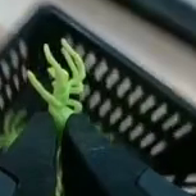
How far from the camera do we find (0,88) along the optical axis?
20.1 cm

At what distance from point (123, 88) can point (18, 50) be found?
0.183 feet

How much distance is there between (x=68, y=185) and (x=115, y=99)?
0.126 meters

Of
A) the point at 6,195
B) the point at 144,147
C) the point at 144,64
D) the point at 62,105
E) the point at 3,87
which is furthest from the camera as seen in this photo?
the point at 144,64

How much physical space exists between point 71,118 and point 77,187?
0.068 feet

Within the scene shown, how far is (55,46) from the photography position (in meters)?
0.206

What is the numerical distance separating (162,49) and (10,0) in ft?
0.328

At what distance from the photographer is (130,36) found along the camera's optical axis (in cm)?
26.8

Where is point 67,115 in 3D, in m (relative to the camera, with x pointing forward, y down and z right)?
(0.108, 0.005, -0.008)

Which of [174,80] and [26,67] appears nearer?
[26,67]

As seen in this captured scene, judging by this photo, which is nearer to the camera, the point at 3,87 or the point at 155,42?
the point at 3,87

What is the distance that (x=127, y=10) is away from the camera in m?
0.270

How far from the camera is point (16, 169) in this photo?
0.074 metres

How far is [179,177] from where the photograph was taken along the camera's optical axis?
21.6 cm

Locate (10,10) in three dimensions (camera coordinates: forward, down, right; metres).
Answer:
(0.250, -0.054, -0.054)

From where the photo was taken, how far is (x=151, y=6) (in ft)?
0.853

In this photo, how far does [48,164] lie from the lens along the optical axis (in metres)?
0.077
